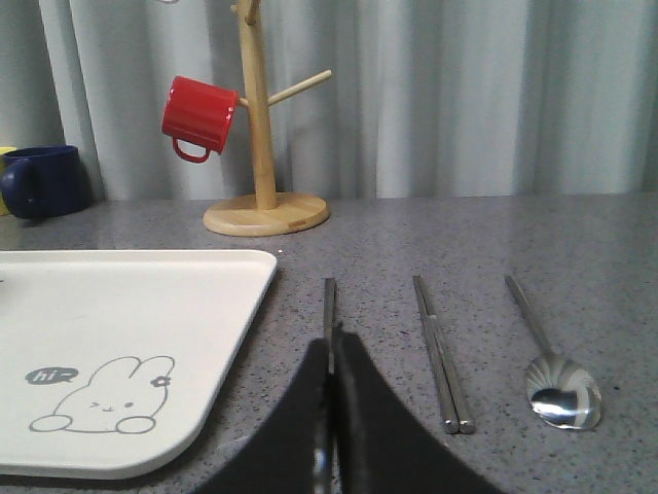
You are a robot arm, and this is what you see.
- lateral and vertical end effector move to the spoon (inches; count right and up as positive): (5, -4)
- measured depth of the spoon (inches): 11
